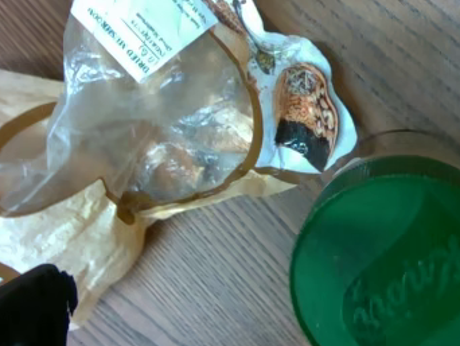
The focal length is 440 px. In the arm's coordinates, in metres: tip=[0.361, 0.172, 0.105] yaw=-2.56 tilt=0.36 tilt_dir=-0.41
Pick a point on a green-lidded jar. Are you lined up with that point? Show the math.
Green-lidded jar: at (409, 252)
Going straight down, the gripper lands at: (316, 241)
Offset right in the picture ≈ 0.026 m
Offset up in the picture ≈ 0.000 m
Picture right, in the arm's axes = (cos(yaw), sin(yaw)) = (cos(-2.56), sin(-2.56)) = (-0.836, -0.549)
Picture up, in the arm's axes = (-sin(yaw), cos(yaw)) = (0.549, -0.836)
Move = offset right * picture right + offset up * picture up = 0.026 * (-0.836, -0.549) + 0.000 * (0.549, -0.836) = (-0.022, -0.014) m
New position = tip + move = (0.361, 0.172) + (-0.022, -0.014) = (0.339, 0.158) m
Distance to move = sqrt((-0.022)^2 + (-0.014)^2) = 0.026 m
Lined up (within 0.02 m)? 0.026 >= 0.02, so no
